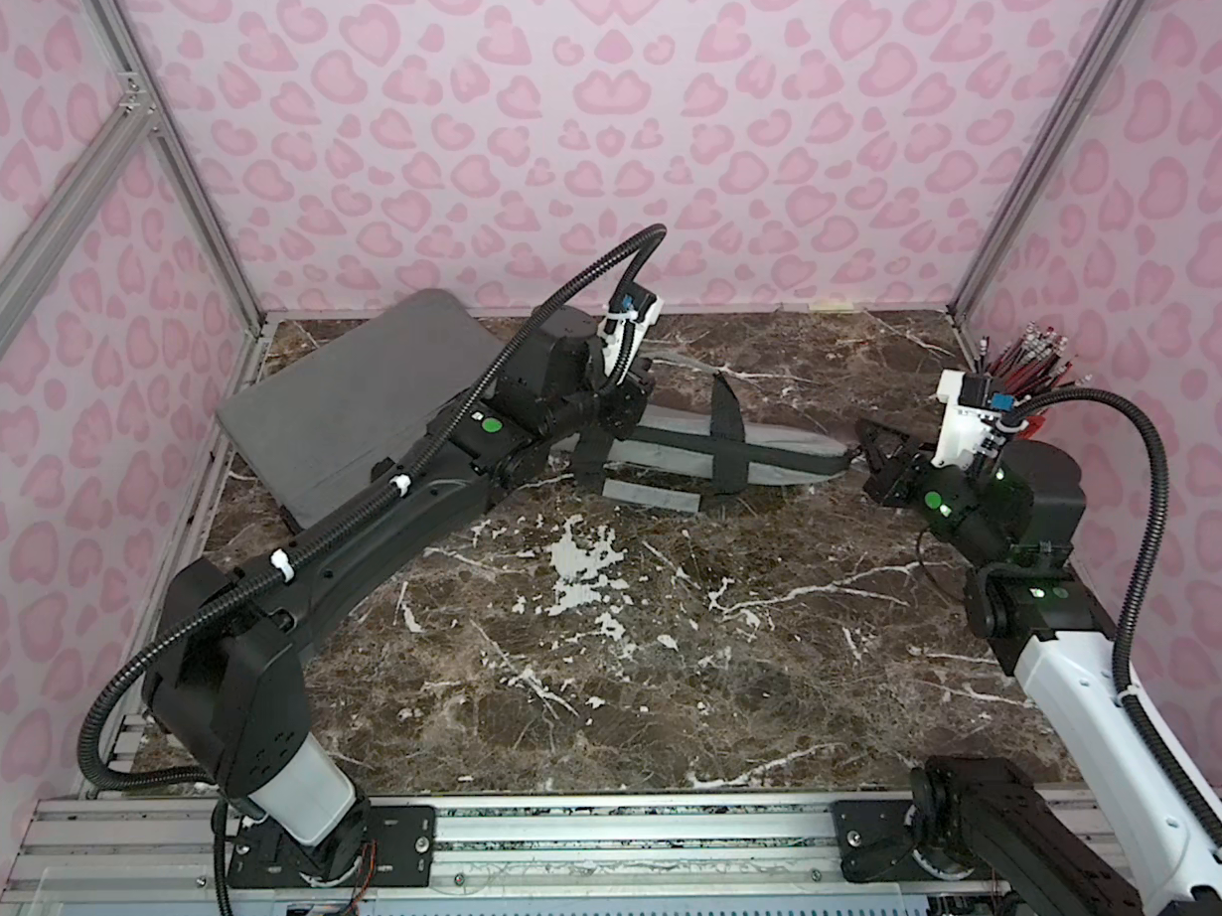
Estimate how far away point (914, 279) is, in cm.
123.6
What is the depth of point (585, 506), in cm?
100.7
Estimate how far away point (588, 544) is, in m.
0.969
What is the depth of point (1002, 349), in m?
0.993
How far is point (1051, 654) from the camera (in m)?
0.536
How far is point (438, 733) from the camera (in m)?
0.828
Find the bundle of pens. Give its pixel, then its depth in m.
(1028, 355), 0.933 m
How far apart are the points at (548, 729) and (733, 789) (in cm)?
20.7
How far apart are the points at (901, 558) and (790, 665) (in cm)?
21.1
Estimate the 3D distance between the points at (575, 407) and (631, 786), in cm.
43.3
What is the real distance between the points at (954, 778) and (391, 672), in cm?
58.8
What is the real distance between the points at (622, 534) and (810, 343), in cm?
46.5
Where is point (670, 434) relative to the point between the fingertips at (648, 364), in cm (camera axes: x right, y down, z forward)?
2.4, 7.6, 0.6
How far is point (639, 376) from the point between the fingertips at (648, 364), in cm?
9.7
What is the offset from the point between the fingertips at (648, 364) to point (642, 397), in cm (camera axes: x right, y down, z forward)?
-1.7, 3.3, -10.5
